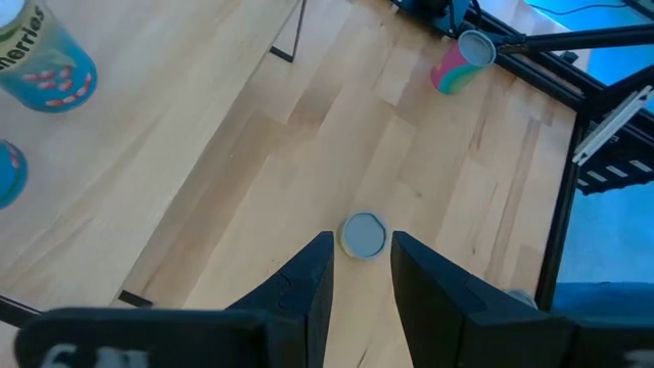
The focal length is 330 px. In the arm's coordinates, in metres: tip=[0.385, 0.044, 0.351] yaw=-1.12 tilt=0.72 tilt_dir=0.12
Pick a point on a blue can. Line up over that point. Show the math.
Blue can: pixel (48, 75)
Spot straight below the gripper: (264, 286)
Error right in the image ≈ -0.191 m
Error up in the image ≈ 0.147 m
Image right, in the arm's axes = (cos(yaw), sin(yaw)) = (cos(-1.12), sin(-1.12)) = (0.436, -0.900)
Image up, in the arm's axes = (-sin(yaw), cos(yaw)) = (0.900, 0.436)
Move = error right × image right + error up × image up = -0.191 × (0.436, -0.900) + 0.147 × (0.900, 0.436) = (0.049, 0.236) m
Target = tip + move = (0.385, 0.044) + (0.049, 0.236) = (0.434, 0.280) m
Length of the move = √(0.049² + 0.236²) = 0.241 m
Already lined up (within 0.02 m)? 0.241 ≥ 0.02, so no
